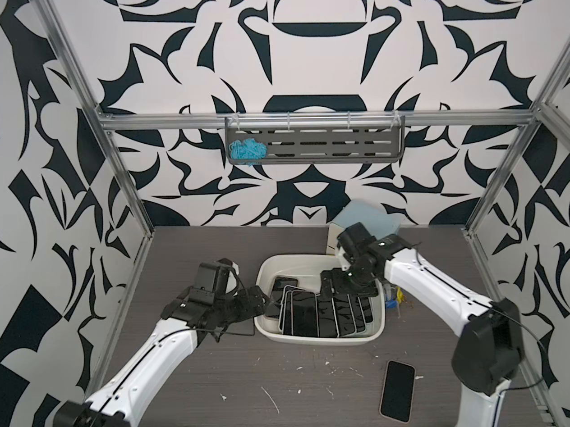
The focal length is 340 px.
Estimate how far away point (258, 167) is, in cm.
108.4
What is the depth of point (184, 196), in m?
1.167
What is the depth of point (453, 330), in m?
0.539
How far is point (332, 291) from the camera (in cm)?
80.2
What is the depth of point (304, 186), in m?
1.137
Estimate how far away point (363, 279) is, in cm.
73.7
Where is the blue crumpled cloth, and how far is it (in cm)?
(249, 151), 92.2 cm
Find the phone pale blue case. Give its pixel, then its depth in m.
(348, 321), 0.952 m
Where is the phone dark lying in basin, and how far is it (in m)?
(273, 302), 1.009 m
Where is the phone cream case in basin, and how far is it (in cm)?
(303, 324), 93.4 cm
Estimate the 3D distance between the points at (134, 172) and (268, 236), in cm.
48.5
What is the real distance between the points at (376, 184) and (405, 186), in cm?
9.4
